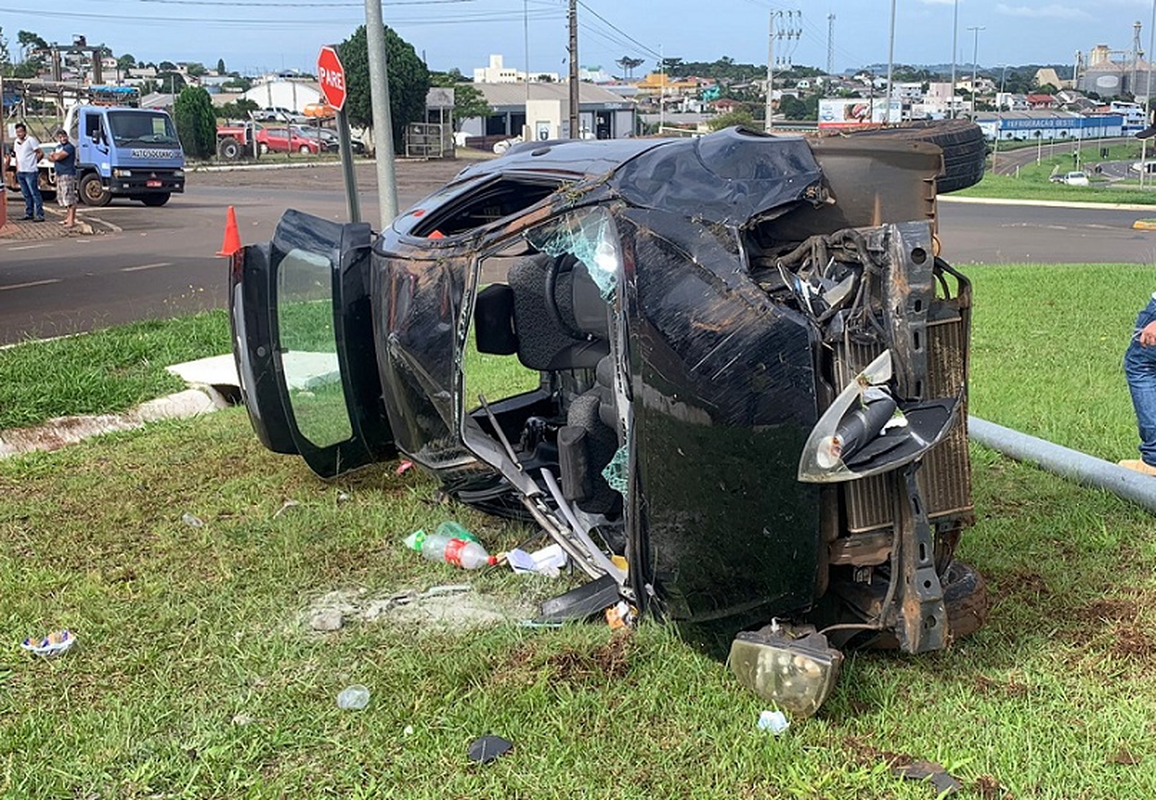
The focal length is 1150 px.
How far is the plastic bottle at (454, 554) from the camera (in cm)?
476.6
